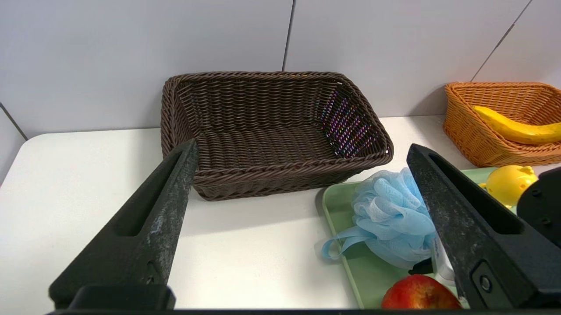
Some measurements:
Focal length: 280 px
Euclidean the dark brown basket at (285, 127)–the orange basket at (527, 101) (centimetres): 57
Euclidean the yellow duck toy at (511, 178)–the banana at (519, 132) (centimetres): 28
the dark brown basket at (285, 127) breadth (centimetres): 19
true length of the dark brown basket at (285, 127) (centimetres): 29
